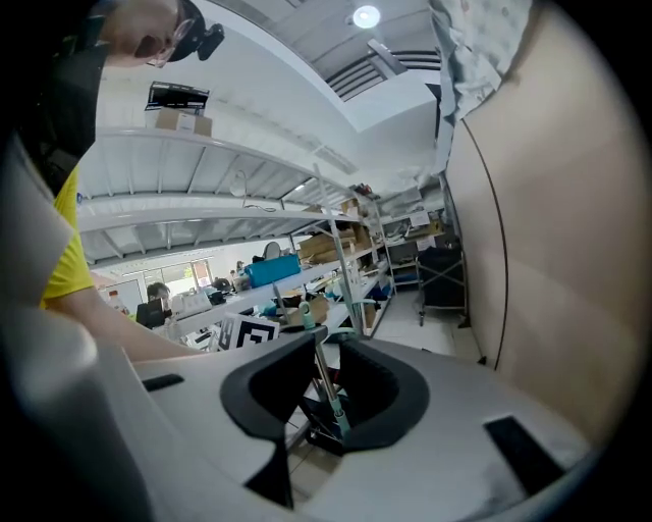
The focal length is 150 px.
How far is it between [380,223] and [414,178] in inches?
36.58

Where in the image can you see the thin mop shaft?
(325, 377)

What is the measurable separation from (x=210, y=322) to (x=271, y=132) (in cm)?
223.3

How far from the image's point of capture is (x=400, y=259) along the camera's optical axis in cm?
268.6

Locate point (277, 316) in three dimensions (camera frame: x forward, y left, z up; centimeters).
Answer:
(98.1, 33.8, -38.8)

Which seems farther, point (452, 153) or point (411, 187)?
point (411, 187)

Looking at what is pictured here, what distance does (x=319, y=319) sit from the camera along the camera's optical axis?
42.62 inches

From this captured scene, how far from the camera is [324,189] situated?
1369mm

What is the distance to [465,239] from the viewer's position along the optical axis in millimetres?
1131

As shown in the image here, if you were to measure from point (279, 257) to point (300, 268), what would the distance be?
195 millimetres

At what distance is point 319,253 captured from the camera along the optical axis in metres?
1.518

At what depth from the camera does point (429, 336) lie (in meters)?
1.322

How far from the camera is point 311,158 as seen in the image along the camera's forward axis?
2436 millimetres

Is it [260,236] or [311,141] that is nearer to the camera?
[260,236]

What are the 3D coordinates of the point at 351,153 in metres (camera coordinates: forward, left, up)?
(2.045, -0.367, 1.596)

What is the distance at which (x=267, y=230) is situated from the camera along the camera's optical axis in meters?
1.253

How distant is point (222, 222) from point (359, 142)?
2.031 m

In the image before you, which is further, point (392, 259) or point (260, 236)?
point (392, 259)
